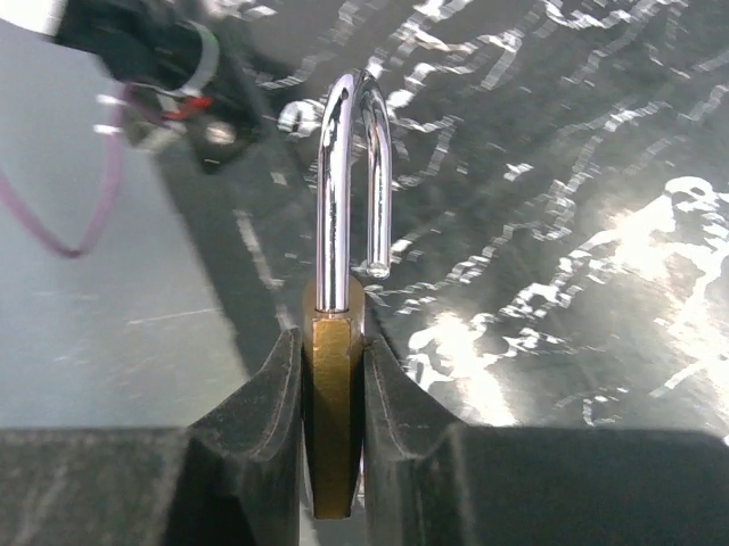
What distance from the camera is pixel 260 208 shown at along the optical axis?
1.324ft

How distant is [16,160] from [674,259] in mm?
618

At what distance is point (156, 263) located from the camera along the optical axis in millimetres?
439

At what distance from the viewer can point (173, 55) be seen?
1.227 ft

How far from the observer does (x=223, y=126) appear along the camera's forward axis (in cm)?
41.7

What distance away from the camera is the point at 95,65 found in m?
0.484

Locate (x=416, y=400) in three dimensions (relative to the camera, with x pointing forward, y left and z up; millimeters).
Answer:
(92, -10, -24)

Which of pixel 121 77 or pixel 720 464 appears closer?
pixel 720 464

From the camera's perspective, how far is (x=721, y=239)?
11.37 inches

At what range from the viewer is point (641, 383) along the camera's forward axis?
0.981ft

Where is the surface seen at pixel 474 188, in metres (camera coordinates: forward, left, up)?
(0.341, -0.075, 0.058)

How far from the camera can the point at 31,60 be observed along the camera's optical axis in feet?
1.710

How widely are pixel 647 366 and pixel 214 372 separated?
31.7cm

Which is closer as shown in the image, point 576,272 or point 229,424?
point 229,424

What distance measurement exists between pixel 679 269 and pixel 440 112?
18.1 centimetres

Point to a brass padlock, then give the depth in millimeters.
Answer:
[332, 398], 113 millimeters

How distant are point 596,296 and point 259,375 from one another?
0.866 feet

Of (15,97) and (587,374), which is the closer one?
(587,374)
